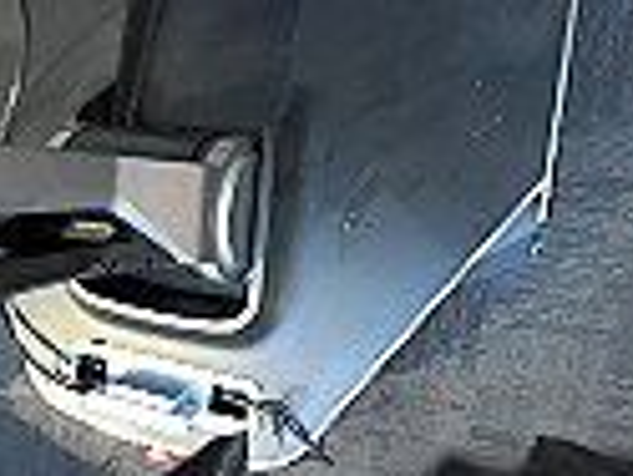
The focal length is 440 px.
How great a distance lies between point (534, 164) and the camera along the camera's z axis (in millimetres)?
356

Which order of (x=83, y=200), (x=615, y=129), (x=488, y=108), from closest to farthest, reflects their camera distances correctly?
(x=83, y=200) → (x=488, y=108) → (x=615, y=129)

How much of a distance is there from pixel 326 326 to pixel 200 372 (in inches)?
5.34

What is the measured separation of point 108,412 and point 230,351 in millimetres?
136

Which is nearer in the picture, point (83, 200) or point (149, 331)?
point (83, 200)

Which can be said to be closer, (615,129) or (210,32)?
(210,32)

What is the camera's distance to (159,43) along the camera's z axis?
1.566 feet

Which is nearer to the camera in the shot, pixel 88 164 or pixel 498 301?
pixel 88 164

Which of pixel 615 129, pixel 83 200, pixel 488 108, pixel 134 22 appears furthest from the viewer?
pixel 615 129

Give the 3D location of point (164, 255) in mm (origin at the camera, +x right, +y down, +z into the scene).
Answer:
(-105, 12, 304)

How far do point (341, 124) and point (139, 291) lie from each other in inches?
10.46

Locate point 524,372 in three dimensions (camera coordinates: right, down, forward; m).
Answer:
(0.298, 0.193, 0.634)

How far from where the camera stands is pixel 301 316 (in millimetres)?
401

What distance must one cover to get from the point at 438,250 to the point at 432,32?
185 mm

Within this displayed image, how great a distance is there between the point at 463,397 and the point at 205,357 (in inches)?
16.87

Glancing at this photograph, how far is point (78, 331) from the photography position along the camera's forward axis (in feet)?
1.512

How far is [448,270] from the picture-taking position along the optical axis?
0.371 meters

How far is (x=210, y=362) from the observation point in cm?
42.4

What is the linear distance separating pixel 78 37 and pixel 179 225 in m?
0.308

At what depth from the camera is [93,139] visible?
0.368m

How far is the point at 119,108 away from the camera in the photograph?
460 millimetres

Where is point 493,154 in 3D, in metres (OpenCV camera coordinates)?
(0.145, -0.068, 0.364)

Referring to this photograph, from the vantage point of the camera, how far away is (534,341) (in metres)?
0.626
